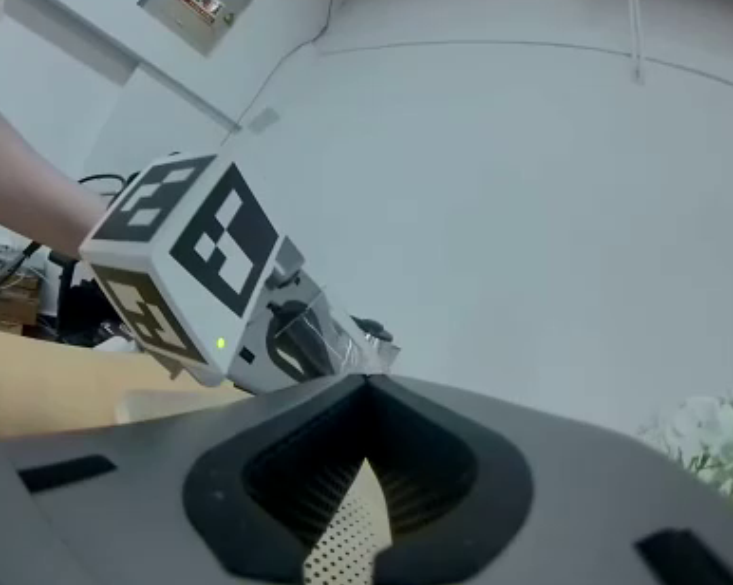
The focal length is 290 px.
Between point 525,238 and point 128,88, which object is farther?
point 128,88

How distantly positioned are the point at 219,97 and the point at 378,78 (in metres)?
0.90

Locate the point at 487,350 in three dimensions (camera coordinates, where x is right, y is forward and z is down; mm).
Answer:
(339, 792, 171)

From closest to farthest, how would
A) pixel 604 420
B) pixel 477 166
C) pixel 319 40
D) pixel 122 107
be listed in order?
pixel 604 420 < pixel 477 166 < pixel 122 107 < pixel 319 40

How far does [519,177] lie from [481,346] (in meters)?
0.53

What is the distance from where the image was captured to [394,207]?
0.99 m

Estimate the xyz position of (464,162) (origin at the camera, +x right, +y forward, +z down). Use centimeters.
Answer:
(33.8, 88.2, -43.4)

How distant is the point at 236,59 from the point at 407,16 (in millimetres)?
985

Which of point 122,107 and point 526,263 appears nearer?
point 526,263

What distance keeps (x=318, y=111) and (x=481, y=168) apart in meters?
0.94

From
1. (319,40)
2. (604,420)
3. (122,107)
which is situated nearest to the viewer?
(604,420)

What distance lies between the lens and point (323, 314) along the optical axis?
219mm

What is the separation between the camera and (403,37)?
1066mm

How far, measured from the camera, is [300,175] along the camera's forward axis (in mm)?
1268

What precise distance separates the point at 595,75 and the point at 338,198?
1.08m

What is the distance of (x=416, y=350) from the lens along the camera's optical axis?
0.89m

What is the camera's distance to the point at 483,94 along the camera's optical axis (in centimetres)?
85.9

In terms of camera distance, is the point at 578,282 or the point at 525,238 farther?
the point at 525,238

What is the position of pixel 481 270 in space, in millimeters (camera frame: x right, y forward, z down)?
(342, 824, -58)

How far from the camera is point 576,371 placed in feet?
2.19

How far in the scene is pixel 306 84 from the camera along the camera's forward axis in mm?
1378

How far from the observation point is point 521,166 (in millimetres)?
783

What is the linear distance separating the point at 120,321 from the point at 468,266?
1220 mm
